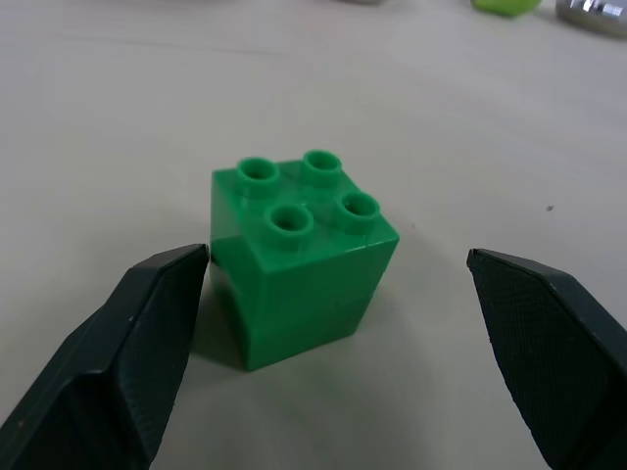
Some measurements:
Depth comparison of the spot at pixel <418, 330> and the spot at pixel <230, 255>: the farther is the spot at pixel <418, 330>.
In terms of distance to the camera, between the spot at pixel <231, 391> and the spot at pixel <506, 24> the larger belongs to the spot at pixel <506, 24>.
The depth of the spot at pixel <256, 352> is 9 cm.
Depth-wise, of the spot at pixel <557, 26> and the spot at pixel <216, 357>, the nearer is the spot at pixel <216, 357>.
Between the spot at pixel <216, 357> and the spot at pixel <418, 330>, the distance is 6 cm.
